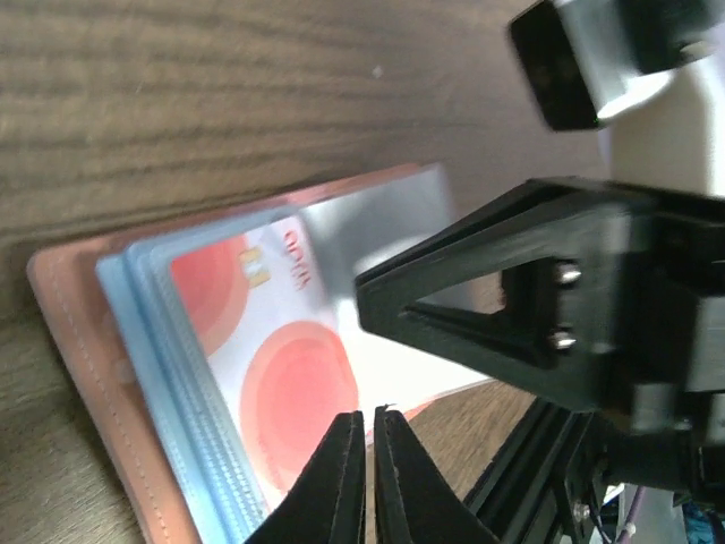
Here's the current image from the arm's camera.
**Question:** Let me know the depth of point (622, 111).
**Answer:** About 12.9 centimeters.

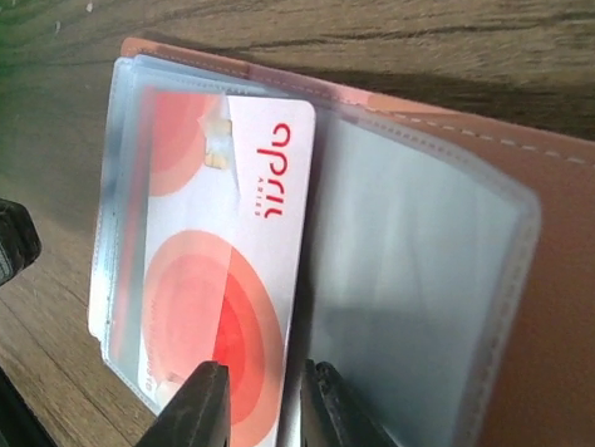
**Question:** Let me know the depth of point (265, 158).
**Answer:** About 9.9 centimeters.

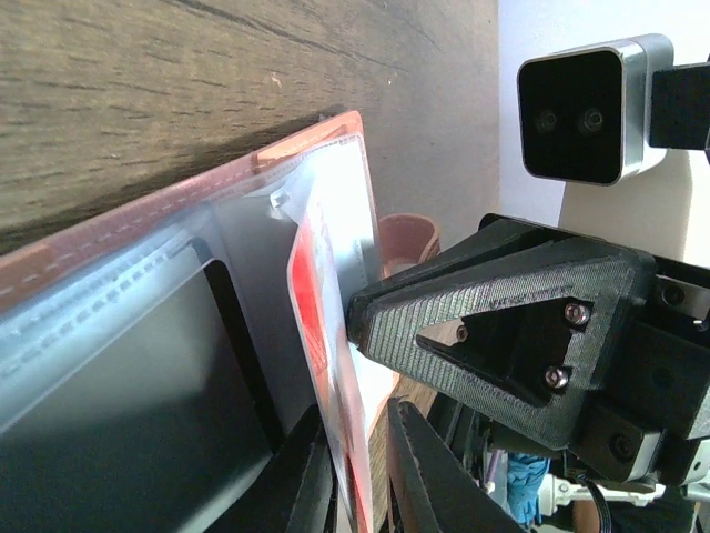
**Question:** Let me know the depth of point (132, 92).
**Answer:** About 6.6 centimeters.

